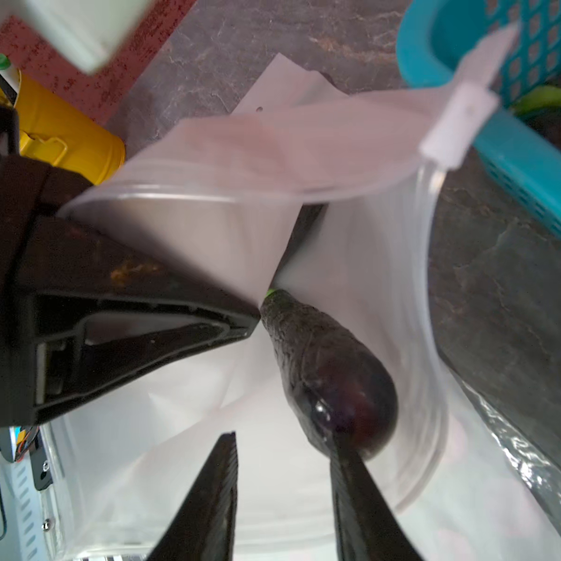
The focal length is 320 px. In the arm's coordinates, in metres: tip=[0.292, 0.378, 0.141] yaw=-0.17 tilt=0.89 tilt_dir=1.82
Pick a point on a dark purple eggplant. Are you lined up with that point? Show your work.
Dark purple eggplant: pixel (362, 412)
Going straight down, the gripper lands at: (373, 420)
Error right in the image ≈ 0.024 m (as if seen from straight overhead; perspective puts the point's pixel left of the landing spot)
Error up in the image ≈ 0.012 m
Image right, in the arm's axes = (cos(yaw), sin(yaw)) = (cos(-0.17), sin(-0.17)) = (0.986, -0.169)
Image up, in the arm's axes = (-sin(yaw), cos(yaw)) = (0.169, 0.986)
Move = error right × image right + error up × image up = 0.024 × (0.986, -0.169) + 0.012 × (0.169, 0.986) = (0.026, 0.008) m
New position = tip + move = (0.292, 0.378) + (0.026, 0.008) = (0.318, 0.386) m
Length of the move = √(0.026² + 0.008²) = 0.027 m
Lined up (within 0.02 m)? 0.027 ≥ 0.02, so no
